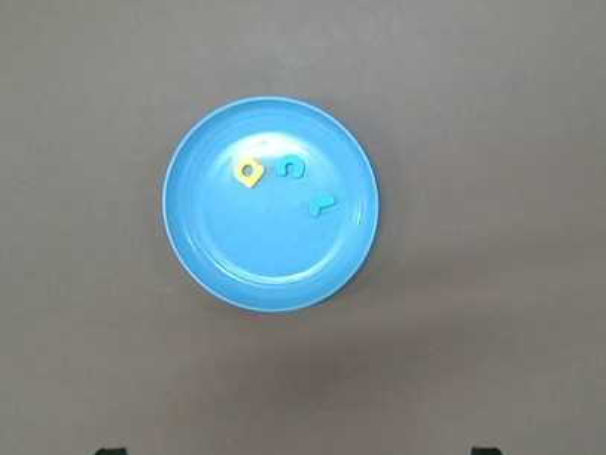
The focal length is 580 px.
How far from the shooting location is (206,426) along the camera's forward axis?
0.587 metres

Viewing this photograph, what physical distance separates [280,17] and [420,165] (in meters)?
0.187

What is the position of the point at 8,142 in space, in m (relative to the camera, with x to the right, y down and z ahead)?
(-0.277, -0.080, 0.560)

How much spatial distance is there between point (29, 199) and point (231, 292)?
0.213 m

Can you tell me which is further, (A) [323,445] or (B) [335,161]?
(A) [323,445]

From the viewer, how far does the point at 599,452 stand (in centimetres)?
56.7

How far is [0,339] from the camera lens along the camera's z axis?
58.8 cm

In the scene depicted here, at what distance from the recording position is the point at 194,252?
55.0cm

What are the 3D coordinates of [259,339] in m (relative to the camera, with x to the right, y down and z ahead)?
(-0.042, 0.111, 0.572)

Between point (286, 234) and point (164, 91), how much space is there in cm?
17.4

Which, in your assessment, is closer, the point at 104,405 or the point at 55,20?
the point at 55,20

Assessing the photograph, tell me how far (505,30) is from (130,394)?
1.658ft

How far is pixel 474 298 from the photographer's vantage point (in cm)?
55.4

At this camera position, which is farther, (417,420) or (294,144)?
(417,420)

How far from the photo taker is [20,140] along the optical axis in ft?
1.835

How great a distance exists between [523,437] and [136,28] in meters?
0.548

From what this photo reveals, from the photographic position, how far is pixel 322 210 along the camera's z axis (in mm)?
544

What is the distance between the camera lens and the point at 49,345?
0.585 m

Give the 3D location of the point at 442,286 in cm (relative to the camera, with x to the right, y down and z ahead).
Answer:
(13.7, 5.7, 55.4)

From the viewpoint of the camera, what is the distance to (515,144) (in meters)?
0.533

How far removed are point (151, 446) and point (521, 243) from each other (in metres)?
0.426
